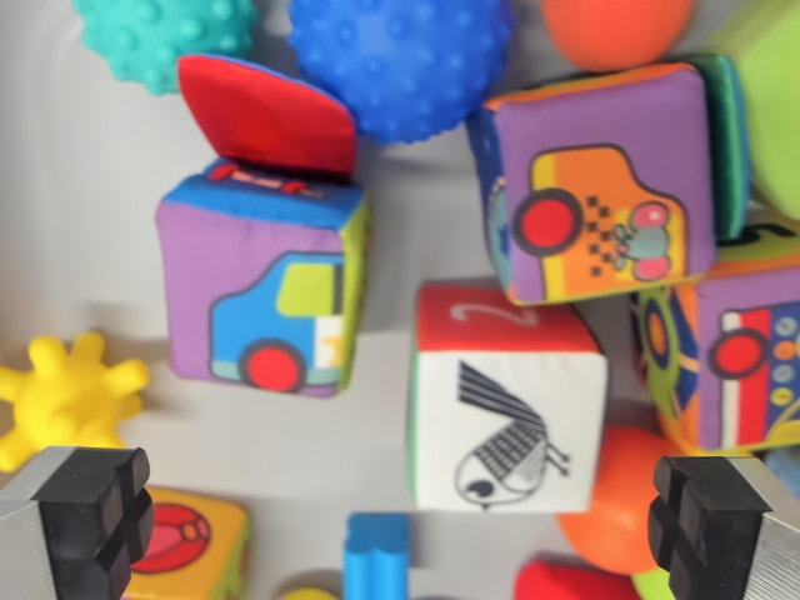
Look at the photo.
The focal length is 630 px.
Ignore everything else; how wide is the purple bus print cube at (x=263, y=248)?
7.8 cm
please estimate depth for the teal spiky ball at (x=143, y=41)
23.5 cm
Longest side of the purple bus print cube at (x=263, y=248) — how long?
11.9 cm
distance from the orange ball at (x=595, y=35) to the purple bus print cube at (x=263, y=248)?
15.2 cm
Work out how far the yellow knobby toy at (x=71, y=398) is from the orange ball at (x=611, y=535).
26.0 cm
